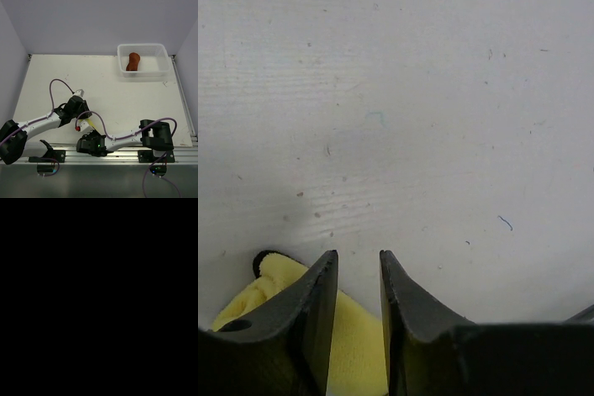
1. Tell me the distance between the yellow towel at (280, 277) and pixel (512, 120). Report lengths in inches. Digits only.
8.2
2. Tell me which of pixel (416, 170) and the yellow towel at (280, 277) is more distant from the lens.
pixel (416, 170)
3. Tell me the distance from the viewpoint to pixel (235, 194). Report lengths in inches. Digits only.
6.4
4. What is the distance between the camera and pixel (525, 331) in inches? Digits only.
1.3
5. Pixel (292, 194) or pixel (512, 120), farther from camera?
pixel (512, 120)
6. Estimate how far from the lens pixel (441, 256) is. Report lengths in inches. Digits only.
9.8
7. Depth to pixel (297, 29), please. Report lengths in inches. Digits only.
6.6
